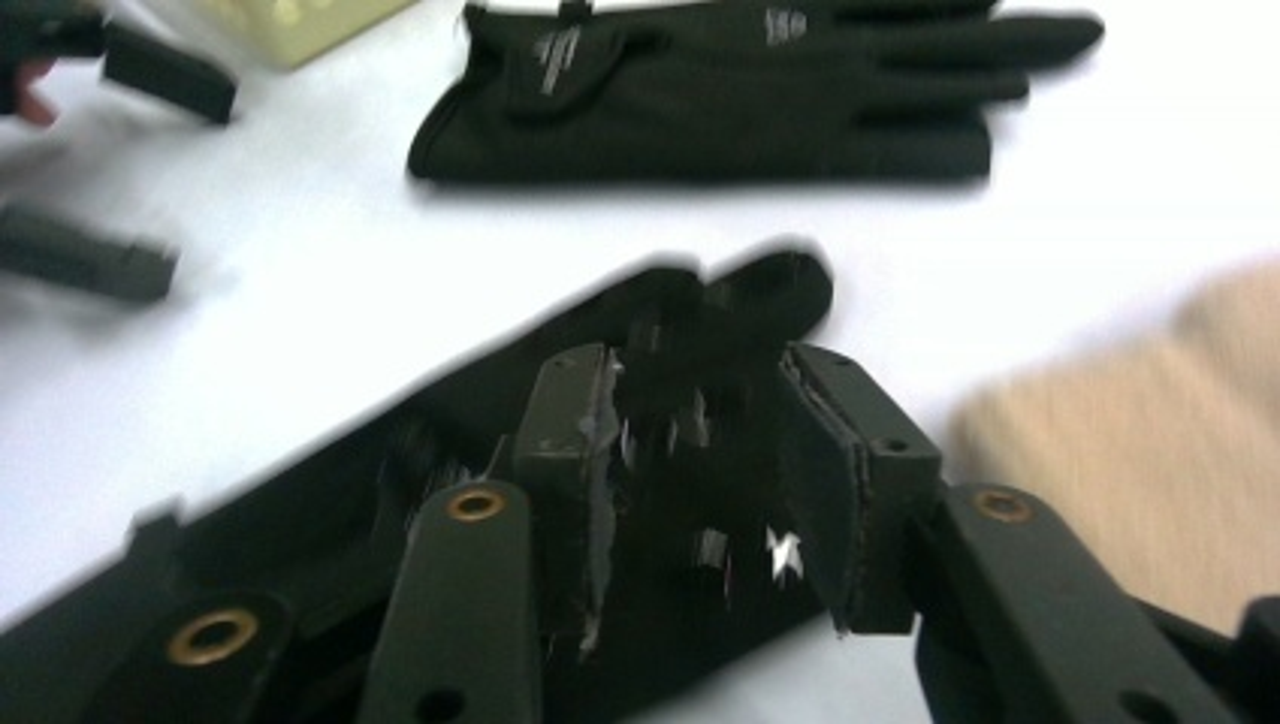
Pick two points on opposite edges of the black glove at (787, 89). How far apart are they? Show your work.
Physical size ≈ 20.1 cm
Edge pixels: (444, 94), (1026, 86)
Apparent size = √((1026 − 444)² + (94 − 86)²) = 582 px
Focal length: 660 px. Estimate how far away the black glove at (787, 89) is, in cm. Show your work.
Distance = focal length × physical size / apparent size = 660 × 20.1 / 582 = 22.8 cm
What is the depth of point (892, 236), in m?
0.19
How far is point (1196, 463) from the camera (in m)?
0.15
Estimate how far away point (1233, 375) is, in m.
0.16
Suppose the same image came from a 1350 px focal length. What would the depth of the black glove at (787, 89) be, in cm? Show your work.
Distance = focal length × physical size / apparent size = 1350 × 20.1 / 582 = 46.6 cm
